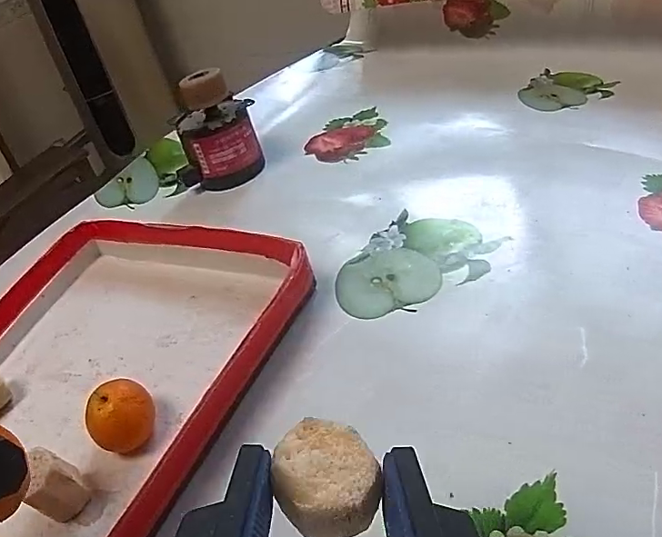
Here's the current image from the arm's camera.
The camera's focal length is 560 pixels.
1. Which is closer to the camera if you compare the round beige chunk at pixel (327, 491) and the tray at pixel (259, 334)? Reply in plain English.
Weighing the round beige chunk at pixel (327, 491) against the tray at pixel (259, 334) for camera distance, the nearer is the round beige chunk.
